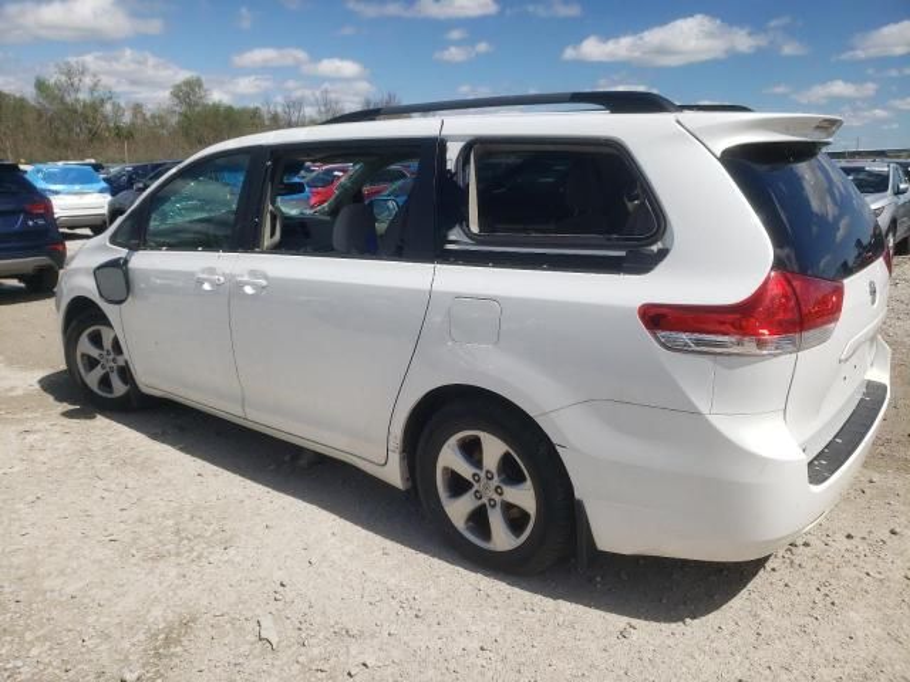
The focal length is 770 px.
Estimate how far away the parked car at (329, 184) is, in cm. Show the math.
Endpoints: (340, 163), (310, 208)
Real span ≈ 34.8 cm
Span in the image = sqrt((340 - 310)^2 + (208 - 163)^2) = 54 px
Distance = focal length * real span / span in the image = 770 * 34.8 / 54 = 496.2 cm
